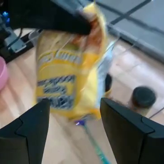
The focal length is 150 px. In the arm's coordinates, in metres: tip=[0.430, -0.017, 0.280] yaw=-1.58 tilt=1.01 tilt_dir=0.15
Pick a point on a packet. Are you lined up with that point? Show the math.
Packet: at (67, 77)
Spot straight below the gripper: (100, 162)
Offset right in the image ≈ -0.012 m
Offset up in the image ≈ 0.041 m
Image right, in the arm's axes = (cos(yaw), sin(yaw)) = (cos(-1.58), sin(-1.58)) = (-0.009, -1.000)
Image up, in the arm's axes = (-sin(yaw), cos(yaw)) = (1.000, -0.009)
Move = offset right × image right + offset up × image up = -0.012 × (-0.009, -1.000) + 0.041 × (1.000, -0.009) = (0.041, 0.012) m
Goal = tip + move = (0.430, -0.017) + (0.041, 0.012) = (0.471, -0.005) m
Distance to move = √(0.041² + 0.012²) = 0.043 m
Lined up (within 0.02 m)? 0.043 ≥ 0.02, so no
